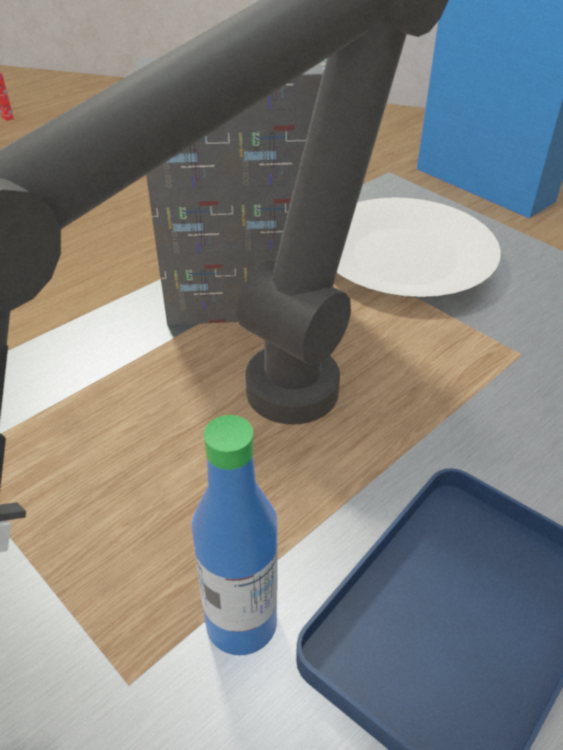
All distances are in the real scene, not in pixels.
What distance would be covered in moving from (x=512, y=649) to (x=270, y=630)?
0.641 ft

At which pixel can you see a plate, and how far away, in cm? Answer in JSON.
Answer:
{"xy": [417, 248], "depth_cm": 99.2}

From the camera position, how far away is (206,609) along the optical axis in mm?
532

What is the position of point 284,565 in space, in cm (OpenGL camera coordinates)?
(0.2, -17.0, -61.8)

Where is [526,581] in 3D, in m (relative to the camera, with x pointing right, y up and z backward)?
(0.213, -0.180, -0.604)

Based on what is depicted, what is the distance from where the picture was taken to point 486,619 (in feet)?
1.896

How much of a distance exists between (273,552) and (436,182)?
2.643 meters

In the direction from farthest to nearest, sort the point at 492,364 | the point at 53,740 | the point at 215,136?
the point at 492,364 > the point at 215,136 > the point at 53,740

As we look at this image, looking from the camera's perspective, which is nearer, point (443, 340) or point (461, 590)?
point (461, 590)

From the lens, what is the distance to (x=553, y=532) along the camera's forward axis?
0.627 meters

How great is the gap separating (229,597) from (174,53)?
382mm

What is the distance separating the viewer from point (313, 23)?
0.509 metres

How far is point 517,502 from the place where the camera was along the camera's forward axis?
2.094 feet

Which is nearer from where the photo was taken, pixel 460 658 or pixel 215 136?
pixel 460 658

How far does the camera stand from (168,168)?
0.727 meters

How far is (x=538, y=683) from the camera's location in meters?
0.539

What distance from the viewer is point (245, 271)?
82.1 centimetres

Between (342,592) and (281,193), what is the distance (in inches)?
16.59
